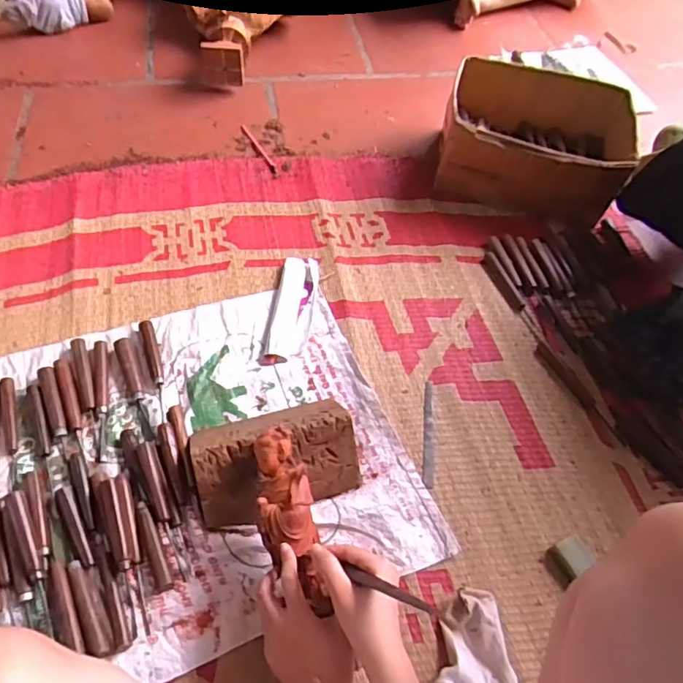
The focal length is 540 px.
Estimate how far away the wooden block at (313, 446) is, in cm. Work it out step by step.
Opposite edges: (195, 486), (357, 445)
Actual size parallel to the image plane ≈ 21.7 cm
Size in pixels = sqrt((357 - 195)^2 + (486 - 445)^2) = 167 px
Depth = focal length * actual size / size in pixels = 540 * 21.7 / 167 = 70.2 cm
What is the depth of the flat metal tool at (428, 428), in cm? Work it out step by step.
Opposite edges: (429, 380), (428, 488)
Actual size parallel to the image plane ≈ 15.7 cm
Size in pixels = sqrt((429 - 428)^2 + (488 - 380)^2) = 108 px
Depth = focal length * actual size / size in pixels = 540 * 15.7 / 108 = 78.5 cm
